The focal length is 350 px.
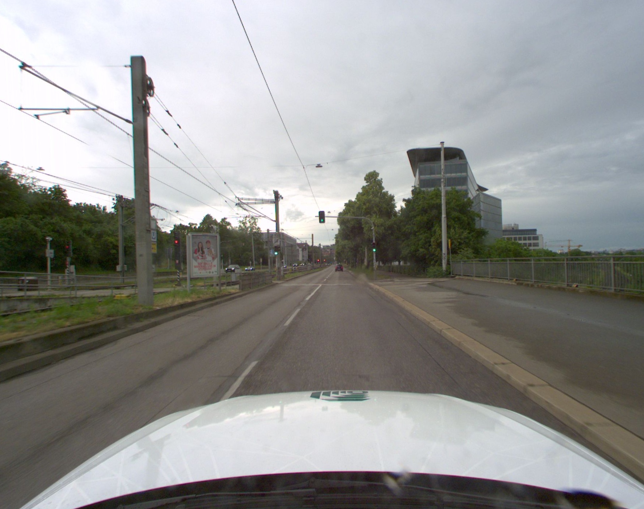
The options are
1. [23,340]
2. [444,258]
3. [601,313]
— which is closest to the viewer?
[23,340]

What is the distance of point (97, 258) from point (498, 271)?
49833 mm

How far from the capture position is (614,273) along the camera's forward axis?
11.2 m

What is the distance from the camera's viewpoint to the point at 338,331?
7568mm

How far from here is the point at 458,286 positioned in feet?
59.1

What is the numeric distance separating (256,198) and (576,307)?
26639 mm

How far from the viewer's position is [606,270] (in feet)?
38.1

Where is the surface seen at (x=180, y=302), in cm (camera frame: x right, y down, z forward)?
(-453, 151, 1154)

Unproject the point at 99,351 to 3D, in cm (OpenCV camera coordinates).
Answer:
(-393, 170, 640)

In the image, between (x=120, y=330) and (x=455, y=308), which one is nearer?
(x=120, y=330)

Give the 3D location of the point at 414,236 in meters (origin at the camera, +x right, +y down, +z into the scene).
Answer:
(9.10, -1.78, 34.01)

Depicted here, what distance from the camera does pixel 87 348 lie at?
260 inches

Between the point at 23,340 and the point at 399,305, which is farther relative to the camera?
the point at 399,305

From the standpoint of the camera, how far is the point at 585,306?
9.41 meters

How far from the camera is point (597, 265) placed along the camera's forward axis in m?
12.0

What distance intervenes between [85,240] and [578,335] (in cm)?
4753

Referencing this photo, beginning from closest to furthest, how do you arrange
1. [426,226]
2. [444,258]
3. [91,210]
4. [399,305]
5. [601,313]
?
[601,313], [399,305], [444,258], [426,226], [91,210]

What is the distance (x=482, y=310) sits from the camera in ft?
31.2

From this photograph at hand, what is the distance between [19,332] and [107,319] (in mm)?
1703

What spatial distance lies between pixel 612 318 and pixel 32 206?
6311 centimetres

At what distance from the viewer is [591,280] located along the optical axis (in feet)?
40.4

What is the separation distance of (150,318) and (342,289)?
1226cm
